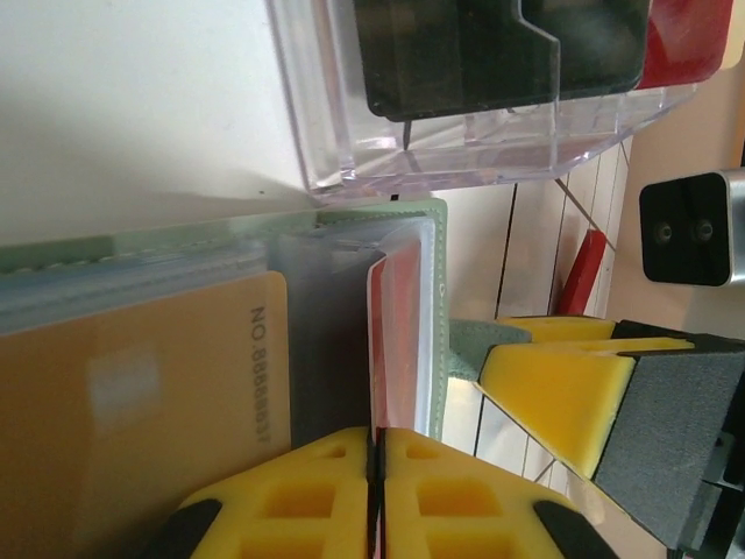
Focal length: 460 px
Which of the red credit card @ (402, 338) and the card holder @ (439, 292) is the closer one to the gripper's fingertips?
the red credit card
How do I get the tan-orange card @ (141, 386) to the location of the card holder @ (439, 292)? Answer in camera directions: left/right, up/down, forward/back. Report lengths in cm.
right by 5.0 centimetres / up by 1.0 centimetres / forward by 8.0 centimetres
